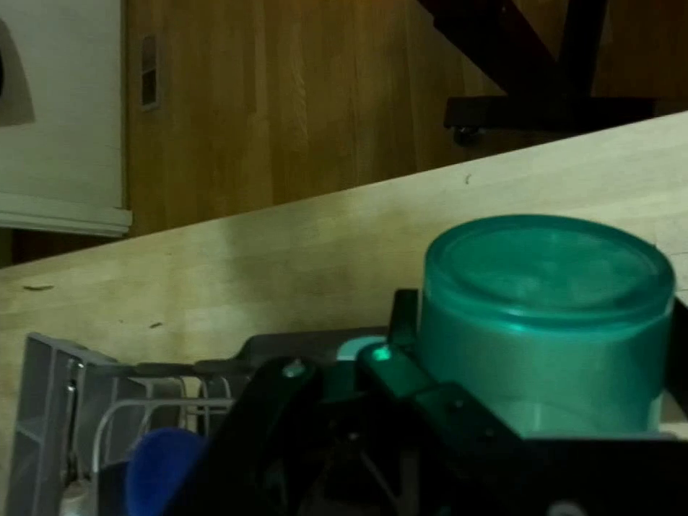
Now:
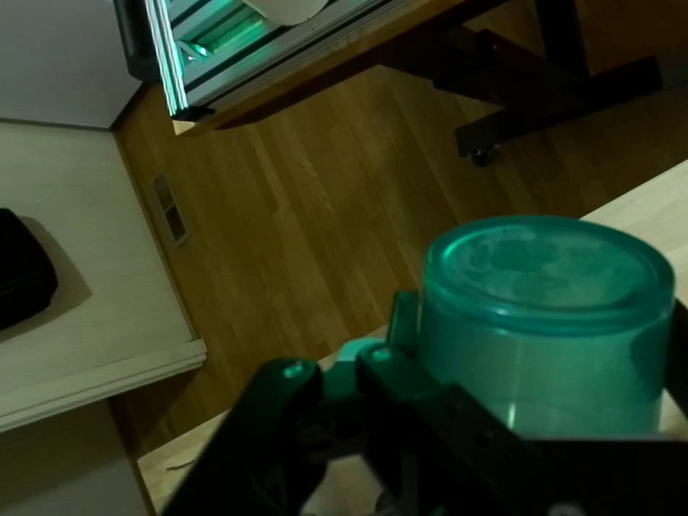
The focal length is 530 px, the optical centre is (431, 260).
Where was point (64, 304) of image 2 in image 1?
[2, 118]
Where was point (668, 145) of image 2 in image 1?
hidden
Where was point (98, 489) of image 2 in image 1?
out of view
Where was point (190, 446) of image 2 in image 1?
[54, 270]
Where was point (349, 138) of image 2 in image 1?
[349, 70]
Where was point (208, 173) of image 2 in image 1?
[200, 51]
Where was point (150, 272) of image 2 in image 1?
[104, 125]
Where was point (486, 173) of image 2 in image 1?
[462, 153]
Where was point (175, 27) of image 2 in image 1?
out of view
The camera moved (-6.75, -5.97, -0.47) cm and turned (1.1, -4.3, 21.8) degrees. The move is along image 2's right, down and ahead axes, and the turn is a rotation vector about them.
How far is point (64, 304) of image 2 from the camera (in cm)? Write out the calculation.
Same point in image 1: (2, 118)
Lens distortion: small
Without the rotation = (2, 118) rotated by (-1.1, 4.3, -21.8) degrees = (46, 288)
Parallax in x = 46 − 64 = -18 px
Pixels from centre = 46 − 431 = -385 px
Depth = (focal length × move right − pixels from centre × move ahead) ÷ parallax = (530 × (-6.75) − (-385) × (-0.47)) ÷ (-18) = (-3577.5 − 180.95) ÷ (-18) = -3758.45 ÷ (-18) = 208.8 cm
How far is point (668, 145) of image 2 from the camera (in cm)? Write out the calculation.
Same point in image 1: hidden, so can't triangulate
Depth ≈ 120.4 cm
